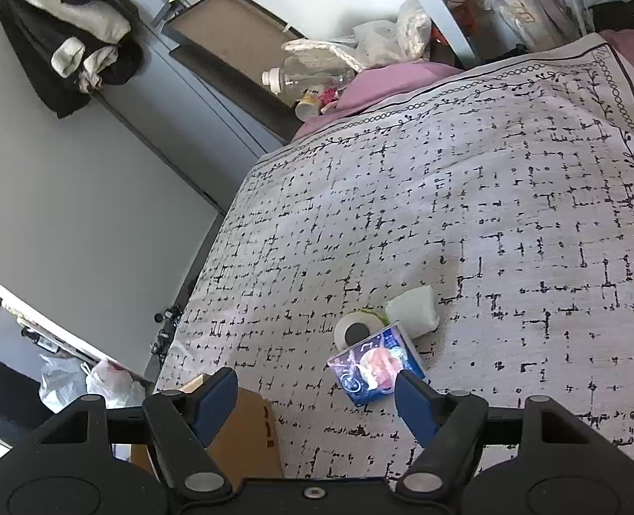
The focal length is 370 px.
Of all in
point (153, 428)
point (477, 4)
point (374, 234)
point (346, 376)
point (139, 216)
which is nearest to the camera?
point (153, 428)

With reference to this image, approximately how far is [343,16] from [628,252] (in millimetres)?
1018

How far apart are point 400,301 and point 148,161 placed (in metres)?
1.587

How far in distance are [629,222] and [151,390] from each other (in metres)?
1.619

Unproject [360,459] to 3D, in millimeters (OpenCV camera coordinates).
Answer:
(38, 170, 280)

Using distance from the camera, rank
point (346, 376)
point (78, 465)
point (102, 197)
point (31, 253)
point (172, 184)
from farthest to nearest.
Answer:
point (172, 184) > point (102, 197) > point (31, 253) > point (346, 376) > point (78, 465)

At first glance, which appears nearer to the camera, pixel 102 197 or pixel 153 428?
pixel 153 428

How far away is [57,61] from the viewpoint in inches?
35.19

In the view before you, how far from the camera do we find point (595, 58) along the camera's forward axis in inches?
14.21

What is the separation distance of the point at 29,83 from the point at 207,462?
172.3 centimetres

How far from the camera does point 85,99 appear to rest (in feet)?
4.094

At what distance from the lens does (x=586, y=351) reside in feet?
0.711

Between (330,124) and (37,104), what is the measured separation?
1.314 meters

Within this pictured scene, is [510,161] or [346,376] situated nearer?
[346,376]

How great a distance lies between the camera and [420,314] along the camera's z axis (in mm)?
306

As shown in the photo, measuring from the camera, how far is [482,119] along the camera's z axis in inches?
17.30

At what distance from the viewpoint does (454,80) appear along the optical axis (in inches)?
20.59

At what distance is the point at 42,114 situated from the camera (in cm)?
114.6

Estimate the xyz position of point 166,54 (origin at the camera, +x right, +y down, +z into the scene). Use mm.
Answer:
(-551, -766, 1156)

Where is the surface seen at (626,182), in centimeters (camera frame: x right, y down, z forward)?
(29.8, -8.0, 26.2)

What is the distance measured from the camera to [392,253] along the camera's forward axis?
0.403 metres

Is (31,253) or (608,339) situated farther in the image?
(31,253)

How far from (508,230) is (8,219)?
4.933 feet
